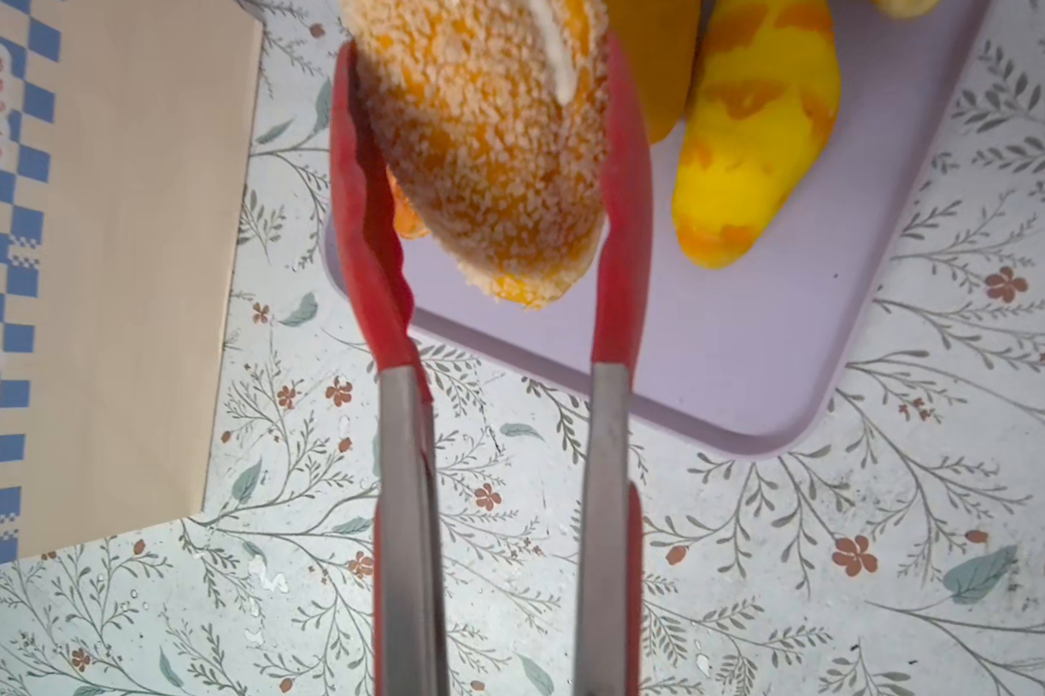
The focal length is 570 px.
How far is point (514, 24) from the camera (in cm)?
12.5
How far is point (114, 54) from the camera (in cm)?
27.0
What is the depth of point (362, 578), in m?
0.336
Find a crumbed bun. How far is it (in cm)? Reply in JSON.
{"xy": [485, 104], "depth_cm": 12.5}
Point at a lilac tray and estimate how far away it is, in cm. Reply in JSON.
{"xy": [742, 342], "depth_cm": 27.2}
